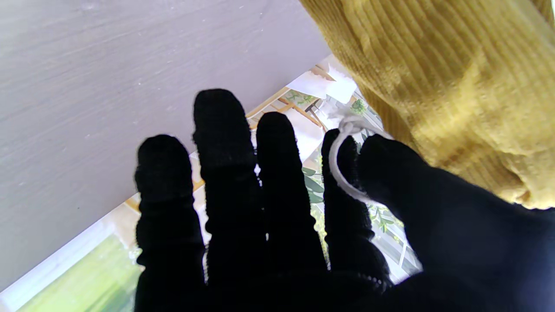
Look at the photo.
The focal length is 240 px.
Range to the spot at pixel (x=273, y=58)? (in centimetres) I'd say 44.6cm.
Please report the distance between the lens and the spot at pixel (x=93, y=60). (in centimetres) It's about 15.6cm away.
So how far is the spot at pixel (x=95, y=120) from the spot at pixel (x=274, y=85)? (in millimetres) That's roughly 482mm.
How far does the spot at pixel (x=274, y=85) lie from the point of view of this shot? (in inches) The depth is 25.2in.
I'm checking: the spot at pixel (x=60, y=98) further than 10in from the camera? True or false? false
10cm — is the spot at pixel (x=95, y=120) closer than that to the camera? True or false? false
